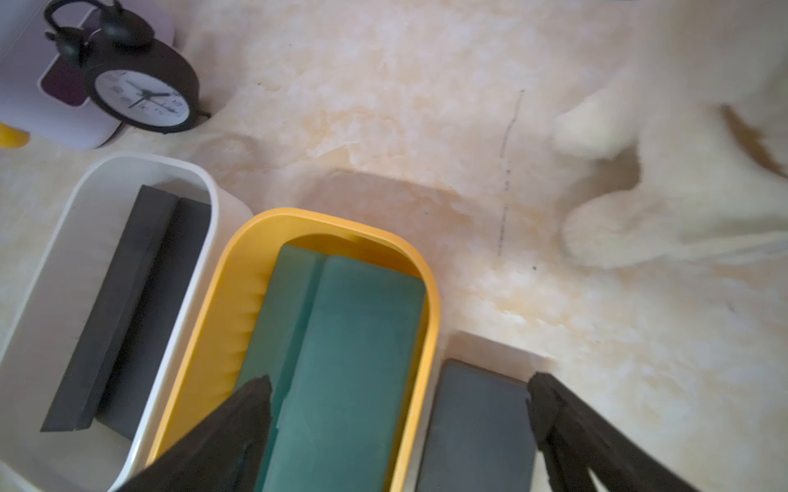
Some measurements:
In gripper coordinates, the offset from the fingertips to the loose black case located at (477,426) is five centimetres to the right, ten centimetres down and five centimetres forward.
